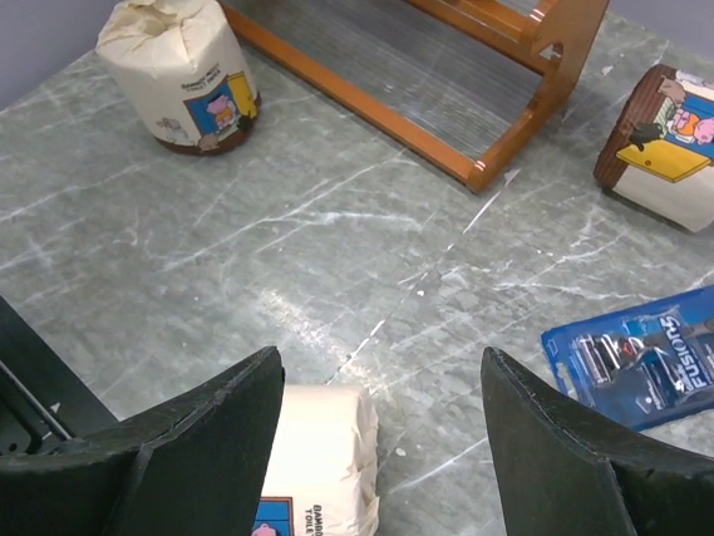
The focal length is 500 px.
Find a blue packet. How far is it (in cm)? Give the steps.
Location: (670, 358)
Endpoints: (650, 301), (681, 418)
Span in the image = sqrt((681 - 650)^2 + (418 - 301)^2) = 121 px
Physical span: about 10.3 cm
Depth = focal length * physical span / span in the image = 500 * 10.3 / 121 = 42.6 cm
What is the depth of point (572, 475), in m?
0.071
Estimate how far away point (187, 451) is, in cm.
8.4
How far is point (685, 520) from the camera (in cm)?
4.7
